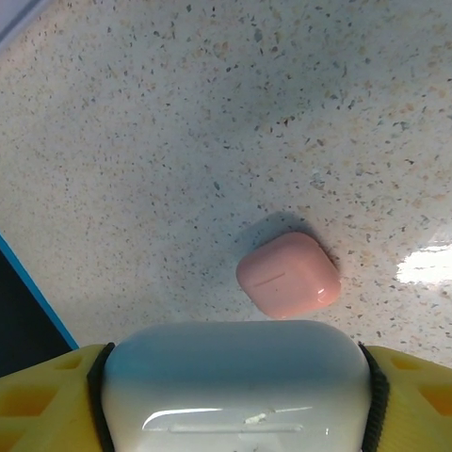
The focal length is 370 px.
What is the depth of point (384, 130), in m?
0.151
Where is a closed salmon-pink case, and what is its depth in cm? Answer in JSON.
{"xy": [287, 273], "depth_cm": 19.3}
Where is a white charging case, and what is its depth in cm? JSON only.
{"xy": [235, 390], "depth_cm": 6.9}
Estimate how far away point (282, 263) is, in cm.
19.2
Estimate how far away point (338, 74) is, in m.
0.150
